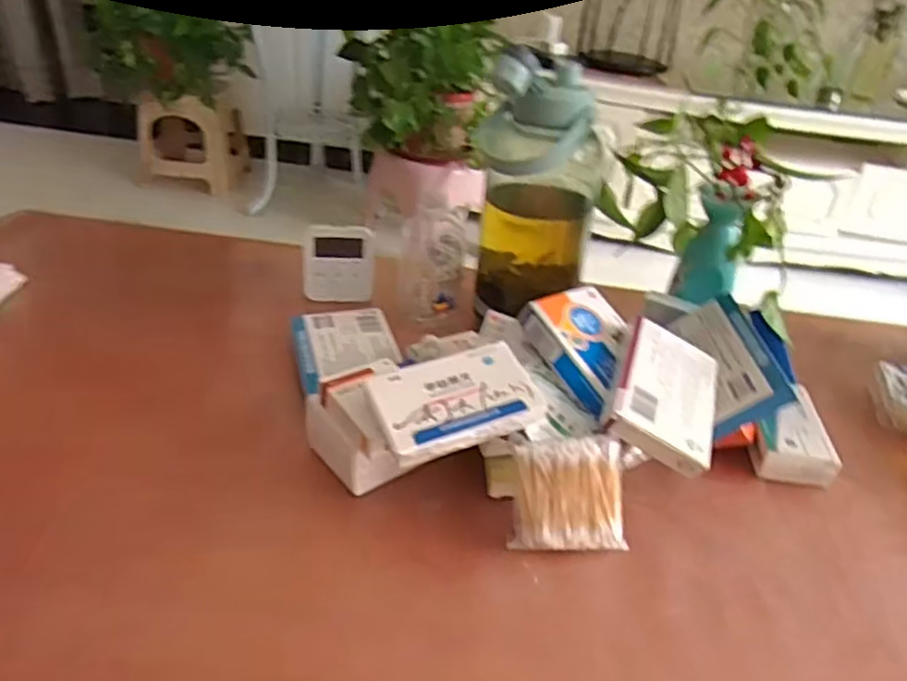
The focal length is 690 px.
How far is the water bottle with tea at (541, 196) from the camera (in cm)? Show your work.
Edge pixels: (513, 45), (516, 315)
Real span ≈ 26.1 cm
Span in the image = √((516 − 513)² + (315 − 45)²) = 270 px
Depth = focal length × real span / span in the image = 690 × 26.1 / 270 = 66.7 cm
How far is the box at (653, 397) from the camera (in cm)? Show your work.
Edge pixels: (693, 345), (650, 458)
Real span ≈ 9.4 cm
Span in the image = √((693 − 650)² + (458 − 345)²) = 121 px
Depth = focal length × real span / span in the image = 690 × 9.4 / 121 = 53.6 cm
